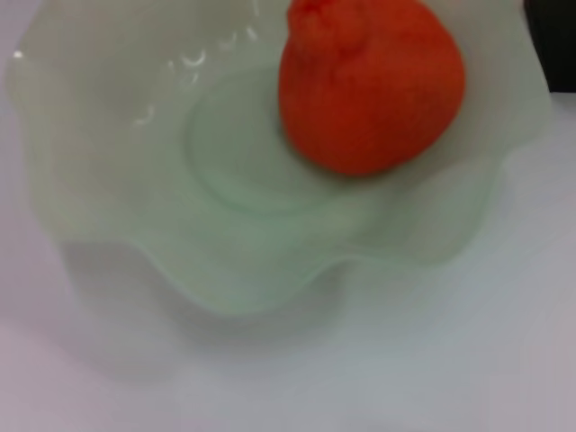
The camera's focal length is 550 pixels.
distance from camera to the spot at (553, 85):
11.4in
the spot at (493, 366) / the spot at (446, 142) distance:
4.2in
point-to-point distance the spot at (554, 239)–the spot at (439, 374):
3.3in
nearer the camera, the spot at (274, 329) or the spot at (446, 142):
The spot at (274, 329)
straight-line distance the spot at (73, 298) to the spot at (553, 85):
10.1in
camera-to-spot at (554, 239) distance:
9.7in
viewer distance to the spot at (73, 298):
9.2in
